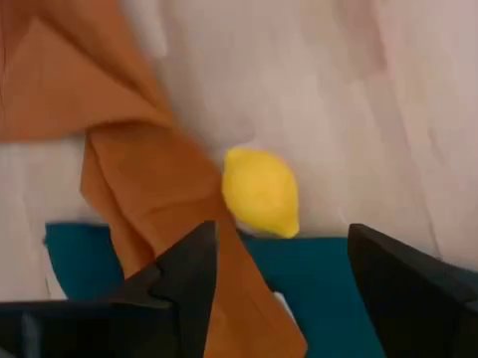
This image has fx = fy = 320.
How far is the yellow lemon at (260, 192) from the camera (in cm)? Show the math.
Real size ≈ 4.6 cm
Edges: (260, 150), (260, 230)
Size in pixels = 230 − 150 = 80 px
Depth = focal length × real size / size in pixels = 320 × 4.6 / 80 = 18.4 cm
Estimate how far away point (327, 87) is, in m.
0.213
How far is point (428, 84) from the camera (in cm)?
20.1
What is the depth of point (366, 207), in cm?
20.7
